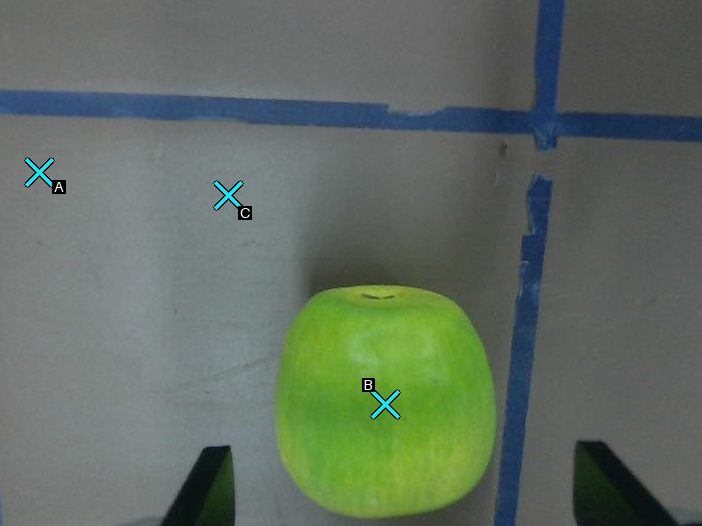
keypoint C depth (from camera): 22.5 cm
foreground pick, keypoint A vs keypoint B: keypoint B
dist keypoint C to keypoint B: 10.5 cm
